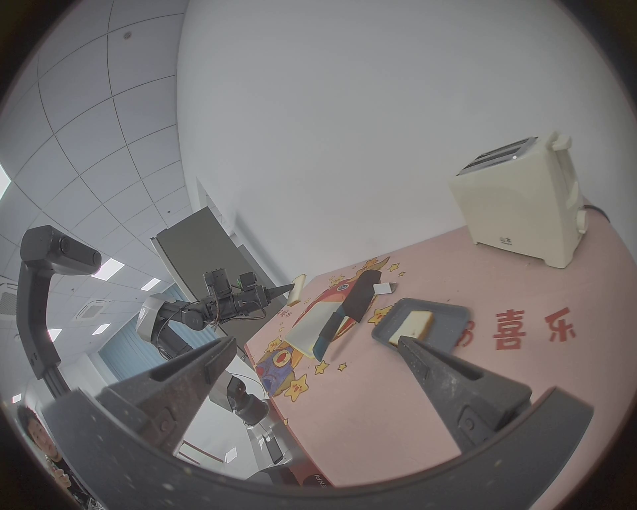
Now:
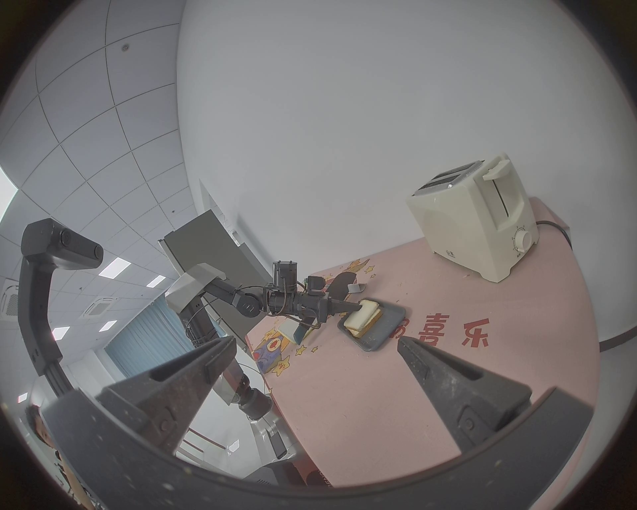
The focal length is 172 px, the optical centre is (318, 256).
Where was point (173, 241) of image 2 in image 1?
[166, 240]
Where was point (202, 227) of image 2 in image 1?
[198, 226]
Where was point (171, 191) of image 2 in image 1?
[167, 188]
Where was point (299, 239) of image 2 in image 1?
[309, 235]
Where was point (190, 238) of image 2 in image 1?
[184, 235]
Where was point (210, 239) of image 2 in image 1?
[206, 237]
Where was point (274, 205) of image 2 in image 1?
[280, 196]
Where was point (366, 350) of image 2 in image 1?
hidden
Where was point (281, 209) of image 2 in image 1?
[288, 199]
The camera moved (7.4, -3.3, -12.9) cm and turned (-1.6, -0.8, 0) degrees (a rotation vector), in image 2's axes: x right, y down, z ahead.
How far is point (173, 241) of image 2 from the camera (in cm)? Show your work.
Same point in image 1: (166, 240)
Lens distortion: too large to triangulate
Depth by eye: about 105.9 cm
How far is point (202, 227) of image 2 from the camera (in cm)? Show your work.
Same point in image 1: (198, 226)
Lens distortion: too large to triangulate
Depth by eye: about 121.1 cm
